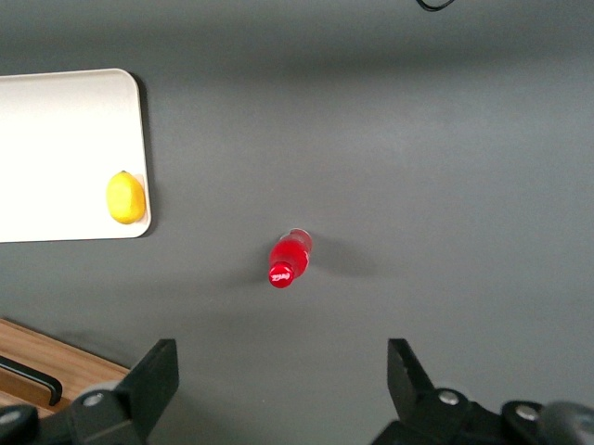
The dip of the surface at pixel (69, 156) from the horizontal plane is 1°.
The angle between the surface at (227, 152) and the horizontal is 0°.
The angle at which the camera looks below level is 81°.
